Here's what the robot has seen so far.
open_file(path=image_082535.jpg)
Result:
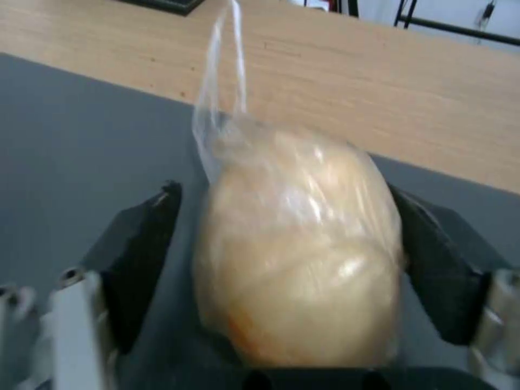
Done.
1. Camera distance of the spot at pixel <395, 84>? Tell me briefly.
I'd estimate 0.235 metres.
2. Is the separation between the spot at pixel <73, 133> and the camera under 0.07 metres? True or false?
false
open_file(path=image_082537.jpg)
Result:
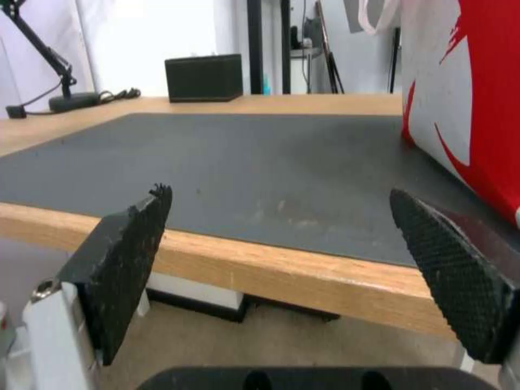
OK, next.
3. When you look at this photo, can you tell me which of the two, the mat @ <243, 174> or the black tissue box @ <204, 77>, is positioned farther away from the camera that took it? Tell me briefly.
I'd go with the black tissue box.
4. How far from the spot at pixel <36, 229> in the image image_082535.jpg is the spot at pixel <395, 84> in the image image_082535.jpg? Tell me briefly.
approx 0.265 metres
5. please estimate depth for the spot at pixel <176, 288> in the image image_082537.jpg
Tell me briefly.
About 1.273 metres.
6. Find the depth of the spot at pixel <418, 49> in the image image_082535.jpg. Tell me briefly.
Depth: 0.293 metres.
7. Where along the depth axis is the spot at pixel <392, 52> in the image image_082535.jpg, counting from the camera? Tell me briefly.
Close to 0.281 metres.
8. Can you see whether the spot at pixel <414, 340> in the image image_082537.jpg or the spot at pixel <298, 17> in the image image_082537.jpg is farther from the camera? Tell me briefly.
The spot at pixel <298, 17> in the image image_082537.jpg.
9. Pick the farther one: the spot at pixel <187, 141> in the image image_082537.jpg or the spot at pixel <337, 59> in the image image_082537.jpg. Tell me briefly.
The spot at pixel <337, 59> in the image image_082537.jpg, I'd say.
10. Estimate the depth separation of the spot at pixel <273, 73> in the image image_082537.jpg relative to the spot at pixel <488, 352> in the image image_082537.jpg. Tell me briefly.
My estimate is 1.196 metres.
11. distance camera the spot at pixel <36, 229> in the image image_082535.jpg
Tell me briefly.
Estimated at 0.116 metres.
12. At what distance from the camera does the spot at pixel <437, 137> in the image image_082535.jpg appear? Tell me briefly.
Its depth is about 0.191 metres.
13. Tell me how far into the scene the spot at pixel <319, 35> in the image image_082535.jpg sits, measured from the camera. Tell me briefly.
Close to 0.288 metres.
